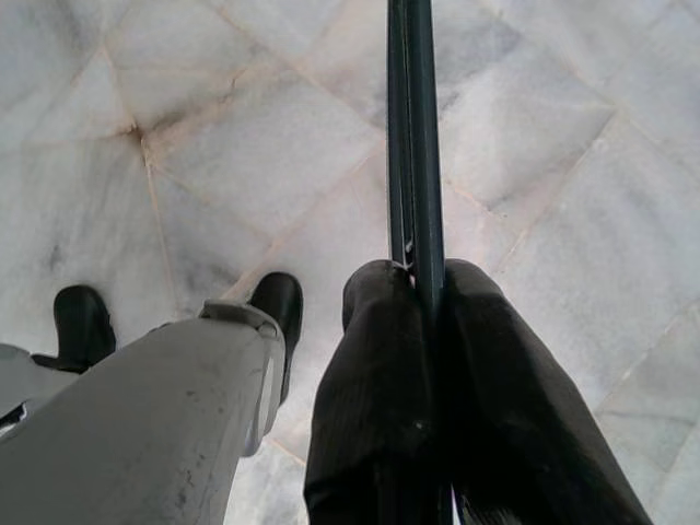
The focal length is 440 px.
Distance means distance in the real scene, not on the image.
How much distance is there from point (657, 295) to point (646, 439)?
0.719ft

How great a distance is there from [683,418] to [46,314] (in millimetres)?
957

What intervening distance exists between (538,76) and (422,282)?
71.3cm

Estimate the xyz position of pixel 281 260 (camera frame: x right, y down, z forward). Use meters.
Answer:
(-0.101, 0.008, 0.649)

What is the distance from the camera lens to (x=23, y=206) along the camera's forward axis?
63.7cm

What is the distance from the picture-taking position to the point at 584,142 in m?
0.68

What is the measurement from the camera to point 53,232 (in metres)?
0.64

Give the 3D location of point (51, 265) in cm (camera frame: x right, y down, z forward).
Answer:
(-42.7, 1.5, 63.5)

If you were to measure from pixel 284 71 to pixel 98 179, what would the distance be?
0.31 metres

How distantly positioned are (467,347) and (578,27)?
2.581ft

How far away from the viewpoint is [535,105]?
0.68 metres

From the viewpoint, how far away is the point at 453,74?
0.67 meters

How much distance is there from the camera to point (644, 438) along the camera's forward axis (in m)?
0.68

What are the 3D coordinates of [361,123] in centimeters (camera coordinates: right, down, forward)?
(1.5, -19.5, 66.0)

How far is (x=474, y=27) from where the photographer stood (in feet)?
2.20

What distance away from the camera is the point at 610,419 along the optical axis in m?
0.68

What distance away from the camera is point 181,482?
0.393 ft

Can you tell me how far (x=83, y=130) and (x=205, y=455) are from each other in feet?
2.17
